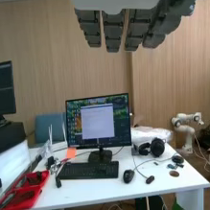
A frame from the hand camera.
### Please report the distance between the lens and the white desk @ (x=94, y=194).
Around 78 cm.

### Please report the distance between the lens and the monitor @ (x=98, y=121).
Around 112 cm.

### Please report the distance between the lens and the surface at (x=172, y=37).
Around 265 cm.

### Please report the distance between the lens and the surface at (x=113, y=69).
Around 284 cm.

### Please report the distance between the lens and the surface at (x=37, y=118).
Around 270 cm.

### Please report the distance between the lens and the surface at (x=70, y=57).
Around 281 cm.

